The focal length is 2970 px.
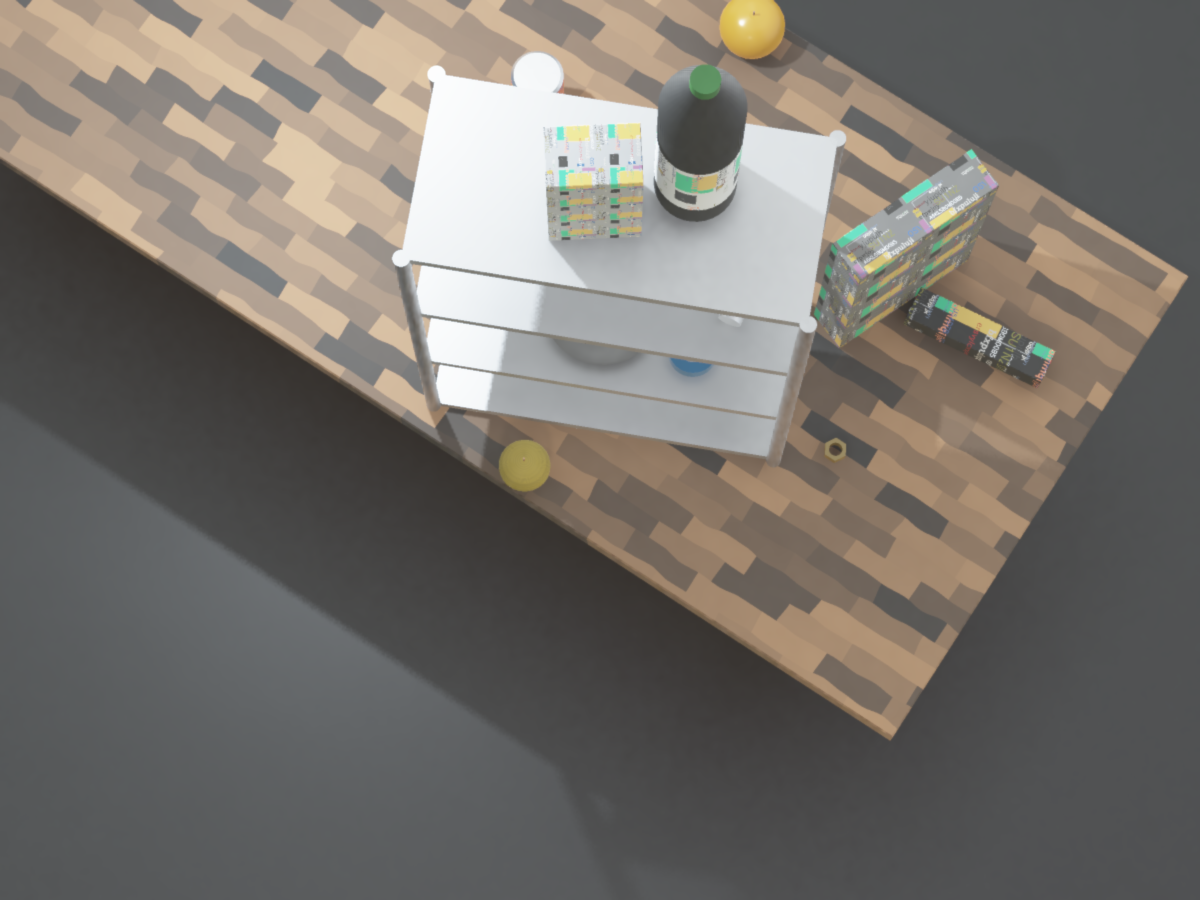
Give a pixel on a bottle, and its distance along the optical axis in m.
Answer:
(699, 142), 2.886 m

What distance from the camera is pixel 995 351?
145.99 inches

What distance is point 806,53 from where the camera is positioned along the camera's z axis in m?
3.835

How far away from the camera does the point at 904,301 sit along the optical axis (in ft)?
12.284

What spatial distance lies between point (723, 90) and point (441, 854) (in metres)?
1.693

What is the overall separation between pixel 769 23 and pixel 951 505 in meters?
0.654

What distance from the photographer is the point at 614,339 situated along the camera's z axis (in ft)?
10.842

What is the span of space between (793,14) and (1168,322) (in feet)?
2.411

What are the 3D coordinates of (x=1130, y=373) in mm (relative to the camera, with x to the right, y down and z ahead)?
(786, -113, 4395)

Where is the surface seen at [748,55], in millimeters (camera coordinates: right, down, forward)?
(190, -504, 3791)

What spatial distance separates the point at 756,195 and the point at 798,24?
57.10 inches

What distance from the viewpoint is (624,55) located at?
150.97 inches

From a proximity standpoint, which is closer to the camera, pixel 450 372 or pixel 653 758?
pixel 450 372

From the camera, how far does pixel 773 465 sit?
3.700m

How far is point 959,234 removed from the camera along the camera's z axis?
3585 millimetres

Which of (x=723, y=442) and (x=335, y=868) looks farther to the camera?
(x=335, y=868)

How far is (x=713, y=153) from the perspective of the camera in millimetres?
2908
